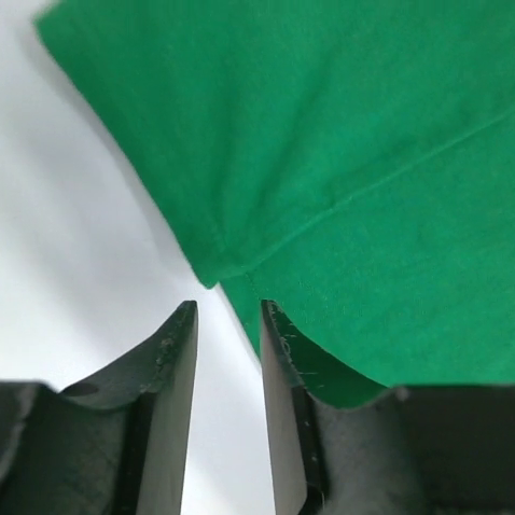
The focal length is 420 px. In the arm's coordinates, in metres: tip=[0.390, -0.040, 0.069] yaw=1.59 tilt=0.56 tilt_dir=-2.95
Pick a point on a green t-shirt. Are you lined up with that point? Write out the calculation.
Green t-shirt: pixel (356, 164)
Spot straight below the gripper: (239, 263)
Offset right in the image ≈ 0.050 m
Offset up in the image ≈ 0.047 m
Image right, in the arm's axes = (cos(yaw), sin(yaw)) = (cos(1.59), sin(1.59)) = (-0.019, 1.000)
Image up, in the arm's axes = (-sin(yaw), cos(yaw)) = (-1.000, -0.019)
Move = offset right * image right + offset up * image up = 0.050 * (-0.019, 1.000) + 0.047 * (-1.000, -0.019) = (-0.048, 0.049) m
Target = tip + move = (0.390, -0.040) + (-0.048, 0.049) = (0.342, 0.009) m
Length of the move = sqrt((-0.048)^2 + 0.049^2) = 0.069 m
Lined up (within 0.02 m)? 0.069 >= 0.02, so no
